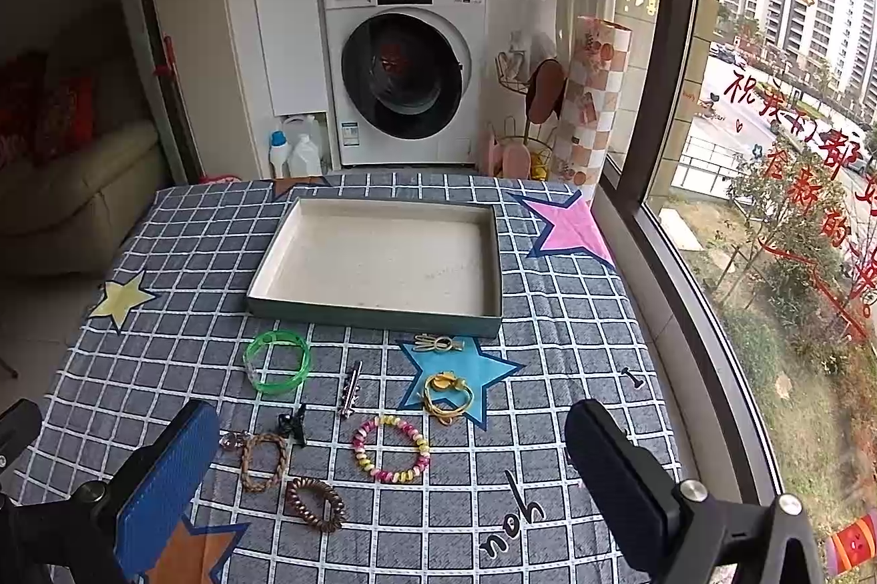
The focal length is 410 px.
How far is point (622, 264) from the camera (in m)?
1.27
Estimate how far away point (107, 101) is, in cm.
126.4
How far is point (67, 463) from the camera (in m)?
0.33
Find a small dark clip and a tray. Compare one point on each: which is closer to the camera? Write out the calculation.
Small dark clip: pixel (296, 424), depth ~ 36.3 cm
Tray: pixel (488, 258), depth ~ 52.5 cm
Compare the depths: 36.3 < 52.5
Answer: small dark clip
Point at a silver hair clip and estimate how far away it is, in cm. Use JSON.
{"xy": [352, 389], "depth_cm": 39.8}
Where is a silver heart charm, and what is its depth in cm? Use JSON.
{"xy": [233, 439], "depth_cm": 36.3}
